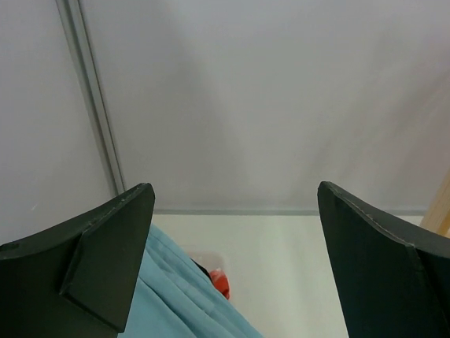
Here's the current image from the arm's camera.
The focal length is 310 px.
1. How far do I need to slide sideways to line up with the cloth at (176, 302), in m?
0.07 to the left
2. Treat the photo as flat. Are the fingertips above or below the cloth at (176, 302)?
above
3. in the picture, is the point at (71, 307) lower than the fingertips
yes
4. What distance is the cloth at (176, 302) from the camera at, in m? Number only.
0.38
